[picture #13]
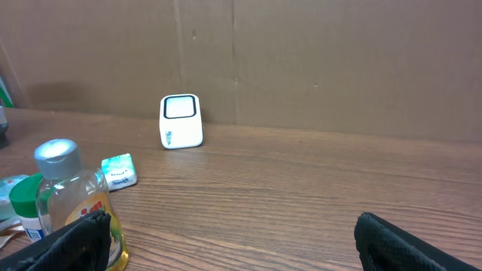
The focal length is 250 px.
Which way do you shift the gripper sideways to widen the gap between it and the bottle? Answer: Right.
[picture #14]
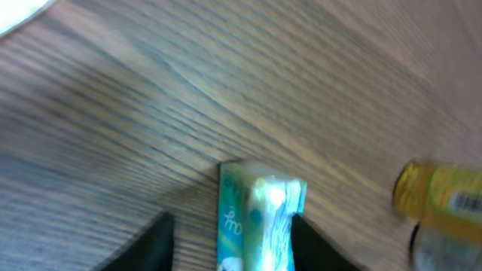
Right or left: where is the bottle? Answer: Right.
